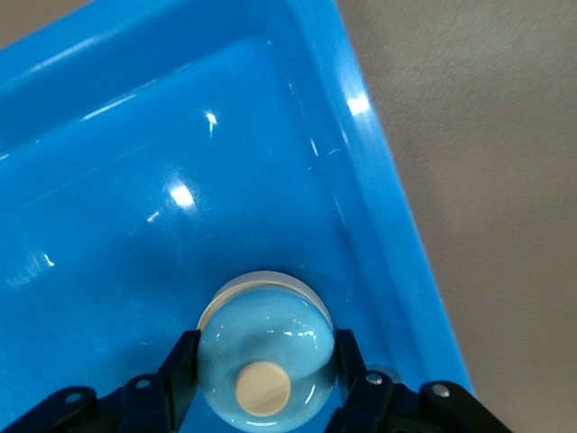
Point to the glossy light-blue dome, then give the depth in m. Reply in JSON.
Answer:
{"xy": [263, 346], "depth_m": 0.127}

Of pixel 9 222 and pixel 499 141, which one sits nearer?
pixel 499 141

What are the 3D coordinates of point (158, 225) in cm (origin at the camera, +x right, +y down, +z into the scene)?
(-6.5, 0.3, 17.0)

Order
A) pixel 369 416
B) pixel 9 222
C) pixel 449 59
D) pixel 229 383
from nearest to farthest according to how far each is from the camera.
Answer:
pixel 369 416 < pixel 229 383 < pixel 449 59 < pixel 9 222

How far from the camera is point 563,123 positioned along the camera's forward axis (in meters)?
0.147

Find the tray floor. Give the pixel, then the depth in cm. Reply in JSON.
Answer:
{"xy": [181, 135], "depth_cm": 16.2}

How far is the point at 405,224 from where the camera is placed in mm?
130

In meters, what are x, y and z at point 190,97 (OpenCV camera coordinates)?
(-0.046, -0.055, 0.159)

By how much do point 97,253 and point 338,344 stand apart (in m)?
0.127

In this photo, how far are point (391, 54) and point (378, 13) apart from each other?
0.018 m

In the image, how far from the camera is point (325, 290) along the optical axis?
0.542ft

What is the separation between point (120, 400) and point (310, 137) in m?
0.121

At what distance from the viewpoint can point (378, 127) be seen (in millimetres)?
126

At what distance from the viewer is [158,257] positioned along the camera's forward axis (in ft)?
0.569

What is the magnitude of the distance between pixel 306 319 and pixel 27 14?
0.195 m

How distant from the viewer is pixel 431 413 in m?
0.099

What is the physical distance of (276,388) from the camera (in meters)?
0.123

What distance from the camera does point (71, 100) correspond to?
0.156 meters

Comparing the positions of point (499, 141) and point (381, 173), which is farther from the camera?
point (499, 141)
